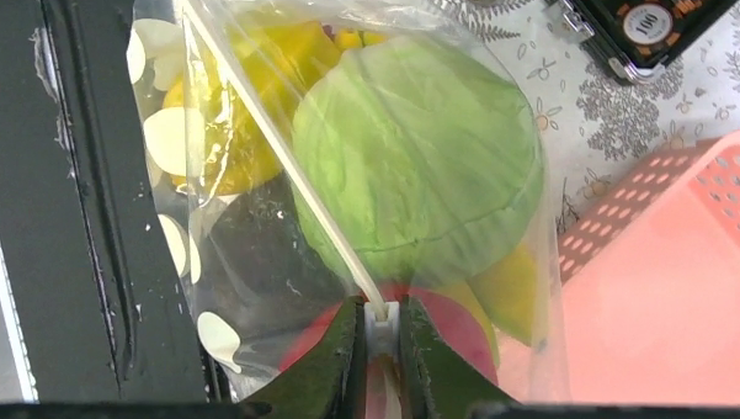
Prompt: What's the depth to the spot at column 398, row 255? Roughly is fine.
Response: around 16cm

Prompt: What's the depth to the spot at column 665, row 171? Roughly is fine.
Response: around 31cm

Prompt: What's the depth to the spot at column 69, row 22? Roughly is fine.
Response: around 34cm

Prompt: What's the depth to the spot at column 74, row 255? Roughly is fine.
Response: around 36cm

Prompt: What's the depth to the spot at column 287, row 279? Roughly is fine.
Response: around 18cm

